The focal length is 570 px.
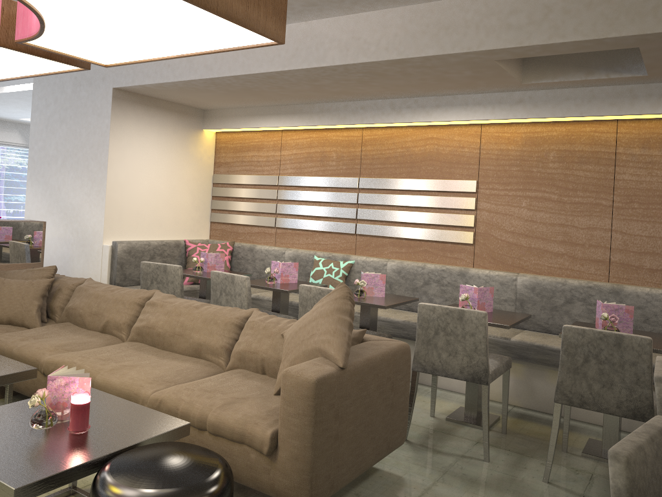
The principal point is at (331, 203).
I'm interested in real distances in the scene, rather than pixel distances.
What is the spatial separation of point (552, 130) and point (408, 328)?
1.80 meters

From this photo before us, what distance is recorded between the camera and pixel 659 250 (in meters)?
3.82

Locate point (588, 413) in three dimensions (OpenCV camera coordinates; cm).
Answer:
(162, 132, 359)

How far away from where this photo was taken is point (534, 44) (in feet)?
10.0

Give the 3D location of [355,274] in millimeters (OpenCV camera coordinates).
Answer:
(206, 600, 4861)

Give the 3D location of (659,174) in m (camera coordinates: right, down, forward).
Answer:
(2.20, -0.19, 3.83)

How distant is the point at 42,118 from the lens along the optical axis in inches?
218

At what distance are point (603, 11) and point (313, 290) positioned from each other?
2198mm

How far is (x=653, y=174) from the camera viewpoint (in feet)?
12.6

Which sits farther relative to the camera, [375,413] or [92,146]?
[92,146]

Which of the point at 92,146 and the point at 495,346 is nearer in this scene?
the point at 495,346

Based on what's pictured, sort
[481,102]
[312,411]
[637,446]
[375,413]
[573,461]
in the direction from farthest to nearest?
1. [481,102]
2. [573,461]
3. [375,413]
4. [312,411]
5. [637,446]

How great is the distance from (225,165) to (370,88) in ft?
7.09

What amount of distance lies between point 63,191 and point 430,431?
12.9 feet

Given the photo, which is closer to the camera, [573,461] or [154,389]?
[154,389]

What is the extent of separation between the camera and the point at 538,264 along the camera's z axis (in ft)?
13.9

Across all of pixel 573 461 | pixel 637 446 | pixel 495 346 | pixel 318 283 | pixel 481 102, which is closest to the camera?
pixel 637 446

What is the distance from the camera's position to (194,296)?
521 centimetres

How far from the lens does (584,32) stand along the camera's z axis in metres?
2.92

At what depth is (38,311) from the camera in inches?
143

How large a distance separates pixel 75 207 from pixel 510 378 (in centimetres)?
395

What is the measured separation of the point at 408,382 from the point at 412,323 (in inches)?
55.7

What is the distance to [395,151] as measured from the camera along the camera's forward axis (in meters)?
4.90
